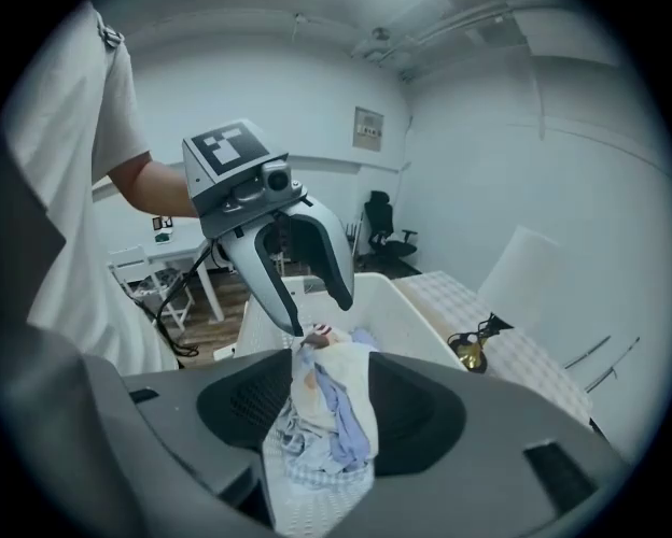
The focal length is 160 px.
(1) Which one's further back, the spot at pixel (451, 213) or the spot at pixel (341, 212)?
Solution: spot at pixel (341, 212)
(2) Which one's further back, the spot at pixel (180, 312) or the spot at pixel (413, 226)?
Solution: spot at pixel (413, 226)
(3) Which one's further back, the spot at pixel (285, 183) or the basket seen at (397, 299)?
Solution: basket seen at (397, 299)
(4) Which one's further back, the spot at pixel (292, 153) or the spot at pixel (373, 243)?
Solution: spot at pixel (373, 243)
